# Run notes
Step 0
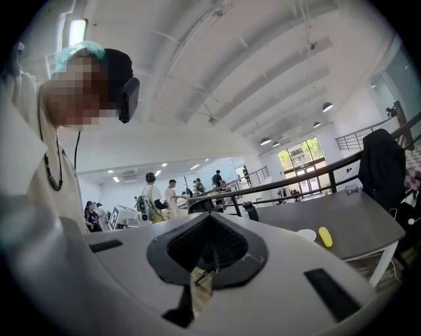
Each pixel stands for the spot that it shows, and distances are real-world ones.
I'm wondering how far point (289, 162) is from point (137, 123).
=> about 7.83 m
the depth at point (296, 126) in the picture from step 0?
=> about 4.64 m
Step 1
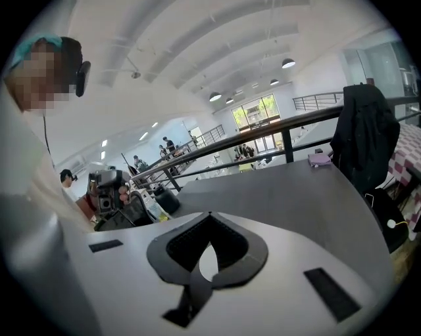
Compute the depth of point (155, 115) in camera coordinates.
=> about 2.86 m
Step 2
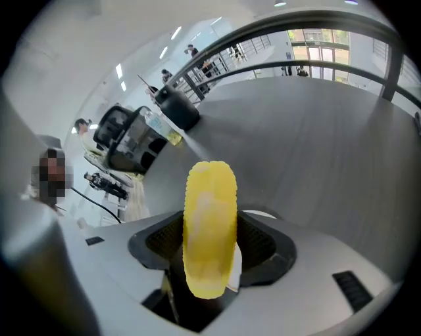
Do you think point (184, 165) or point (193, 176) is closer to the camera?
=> point (193, 176)
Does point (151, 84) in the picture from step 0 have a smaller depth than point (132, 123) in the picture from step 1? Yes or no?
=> yes
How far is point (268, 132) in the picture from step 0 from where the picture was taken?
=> about 5.54 m
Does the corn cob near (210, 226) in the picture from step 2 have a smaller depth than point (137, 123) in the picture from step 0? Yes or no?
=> yes
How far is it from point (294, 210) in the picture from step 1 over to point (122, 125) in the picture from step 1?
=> about 3.39 m
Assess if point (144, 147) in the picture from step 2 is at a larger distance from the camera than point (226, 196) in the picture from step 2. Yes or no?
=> yes
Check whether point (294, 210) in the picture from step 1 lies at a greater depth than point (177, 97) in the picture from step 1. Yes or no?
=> no
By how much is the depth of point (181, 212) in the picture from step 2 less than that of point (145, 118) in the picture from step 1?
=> 2.49 m
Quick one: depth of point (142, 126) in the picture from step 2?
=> about 0.63 m
